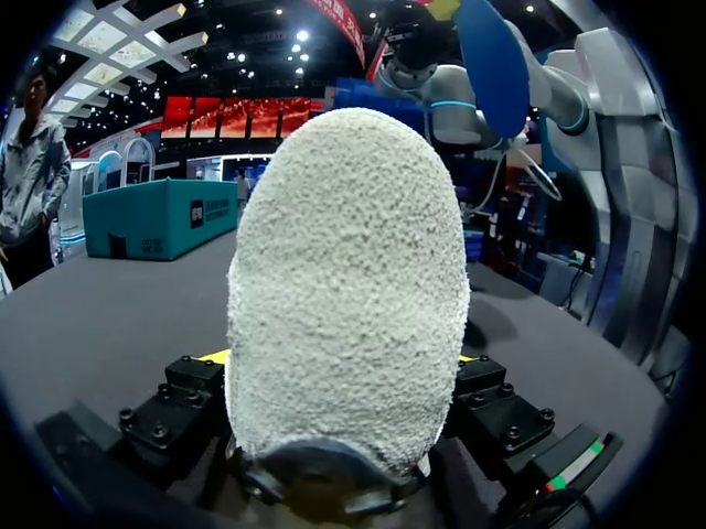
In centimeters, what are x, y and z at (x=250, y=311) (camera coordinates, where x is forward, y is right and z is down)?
(5.0, -2.2, 1.1)

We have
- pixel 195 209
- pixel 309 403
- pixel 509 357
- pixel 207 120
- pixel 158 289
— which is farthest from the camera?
pixel 207 120

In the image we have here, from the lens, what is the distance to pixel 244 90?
158.22 inches

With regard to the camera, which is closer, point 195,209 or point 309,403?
point 309,403

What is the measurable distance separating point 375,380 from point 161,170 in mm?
6253

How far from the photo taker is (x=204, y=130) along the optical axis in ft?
13.360

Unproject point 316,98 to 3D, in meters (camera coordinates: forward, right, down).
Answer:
(4.509, -0.700, -3.927)

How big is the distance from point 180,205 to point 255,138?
531.3 centimetres

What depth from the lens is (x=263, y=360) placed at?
0.048 meters

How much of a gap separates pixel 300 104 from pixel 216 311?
5.860 metres

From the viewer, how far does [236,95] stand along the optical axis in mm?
4008

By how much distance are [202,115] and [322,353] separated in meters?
6.255

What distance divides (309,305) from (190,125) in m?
6.271

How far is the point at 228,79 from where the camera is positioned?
12.300 feet

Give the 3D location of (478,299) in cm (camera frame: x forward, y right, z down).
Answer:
(27.2, 17.6, 4.7)

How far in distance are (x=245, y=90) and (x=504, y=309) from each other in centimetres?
618.3

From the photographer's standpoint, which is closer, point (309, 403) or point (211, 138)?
point (309, 403)

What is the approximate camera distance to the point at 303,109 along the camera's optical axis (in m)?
4.590

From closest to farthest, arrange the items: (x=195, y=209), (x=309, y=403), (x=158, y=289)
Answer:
(x=309, y=403)
(x=158, y=289)
(x=195, y=209)

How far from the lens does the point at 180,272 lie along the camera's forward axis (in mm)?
283

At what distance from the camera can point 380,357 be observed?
0.155 feet

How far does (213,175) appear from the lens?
4429 mm

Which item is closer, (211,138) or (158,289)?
(158,289)
